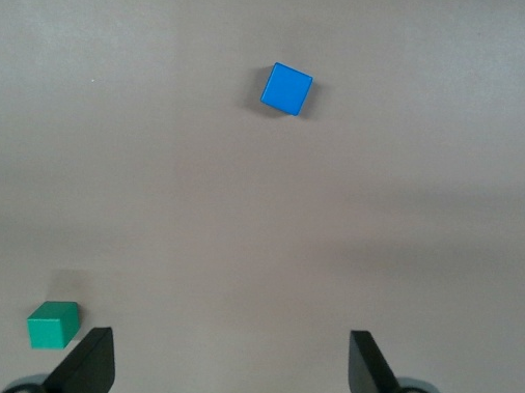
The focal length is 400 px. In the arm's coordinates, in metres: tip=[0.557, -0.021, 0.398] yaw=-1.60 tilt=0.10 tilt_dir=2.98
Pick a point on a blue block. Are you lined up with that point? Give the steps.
Blue block: at (287, 84)
Where the gripper would land: (255, 175)
Error right in the picture: about 0.043 m
Error up in the picture: about 0.119 m
Picture right, in the arm's axes = (cos(yaw), sin(yaw)) = (cos(-1.60), sin(-1.60)) = (-0.029, -1.000)
Picture up, in the arm's axes = (-sin(yaw), cos(yaw)) = (1.000, -0.029)
Move = error right * picture right + error up * picture up = 0.043 * (-0.029, -1.000) + 0.119 * (1.000, -0.029) = (0.118, -0.046) m
Target = tip + move = (0.557, -0.021) + (0.118, -0.046) = (0.675, -0.067) m
Length of the move = sqrt(0.118^2 + (-0.046)^2) = 0.127 m
Lined up (within 0.02 m)? 0.127 >= 0.02, so no
